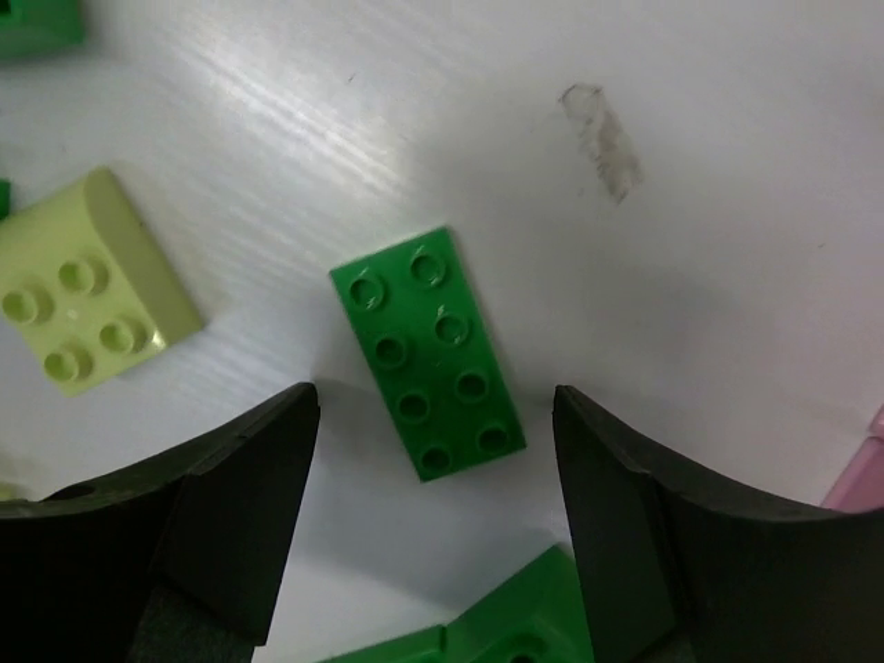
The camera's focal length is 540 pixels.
1. Is the lime brick near <93, 296> in the direction the gripper goes when it moves left in the camera image?
yes
2. Reading the scene right to left like a line of text, which comes first, the dark green lego near <416, 321> or the lime brick near <93, 296>?
the dark green lego
